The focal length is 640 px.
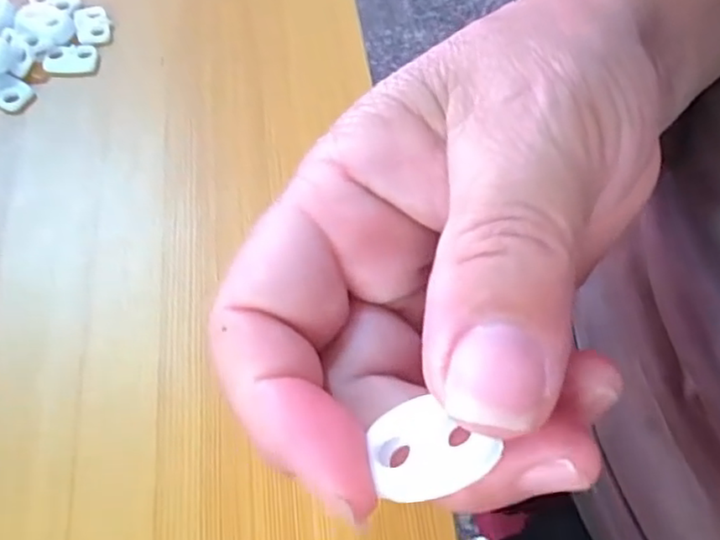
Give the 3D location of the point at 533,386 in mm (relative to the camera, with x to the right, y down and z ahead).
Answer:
(24, 17, 90)

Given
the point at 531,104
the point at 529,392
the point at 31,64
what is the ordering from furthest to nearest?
the point at 31,64
the point at 531,104
the point at 529,392

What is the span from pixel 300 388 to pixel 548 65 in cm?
7.2

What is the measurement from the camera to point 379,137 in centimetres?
12.1

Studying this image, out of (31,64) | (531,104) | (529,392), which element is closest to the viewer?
(529,392)

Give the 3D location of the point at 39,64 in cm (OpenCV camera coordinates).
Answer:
(-11.4, -7.3, 22.8)

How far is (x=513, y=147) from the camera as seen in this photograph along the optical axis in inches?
4.20

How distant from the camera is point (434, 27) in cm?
105.4

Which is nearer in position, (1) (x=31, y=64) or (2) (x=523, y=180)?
(2) (x=523, y=180)

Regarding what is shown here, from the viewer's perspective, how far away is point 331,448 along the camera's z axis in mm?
97

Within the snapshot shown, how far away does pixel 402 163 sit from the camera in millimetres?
120

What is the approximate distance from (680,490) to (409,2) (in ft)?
3.354

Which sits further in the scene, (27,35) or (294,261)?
(27,35)

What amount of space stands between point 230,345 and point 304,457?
0.076 feet

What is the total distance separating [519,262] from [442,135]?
3.7 cm

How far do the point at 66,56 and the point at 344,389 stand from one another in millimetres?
184

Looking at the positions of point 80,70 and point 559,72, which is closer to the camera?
point 559,72

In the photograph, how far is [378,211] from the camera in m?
0.120

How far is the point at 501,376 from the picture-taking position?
0.297ft

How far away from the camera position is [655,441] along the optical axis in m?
0.217

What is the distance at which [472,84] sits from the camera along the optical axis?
12.0 cm

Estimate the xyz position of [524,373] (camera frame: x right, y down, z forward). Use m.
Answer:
(0.023, 0.015, 0.091)

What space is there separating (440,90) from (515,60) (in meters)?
0.015
